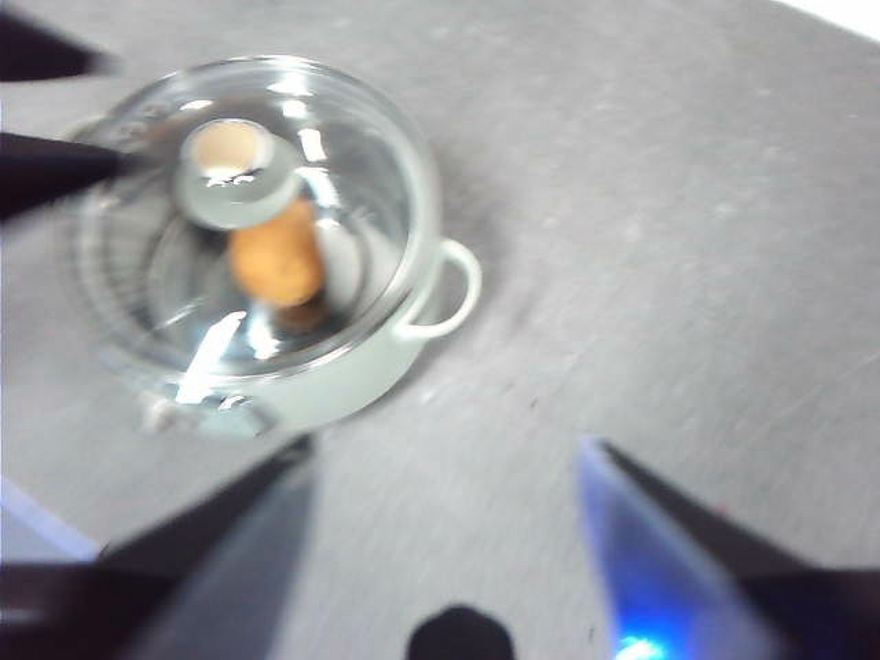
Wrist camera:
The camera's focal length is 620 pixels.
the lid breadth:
23.3cm
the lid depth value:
42.0cm
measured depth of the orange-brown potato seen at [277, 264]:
42.4cm
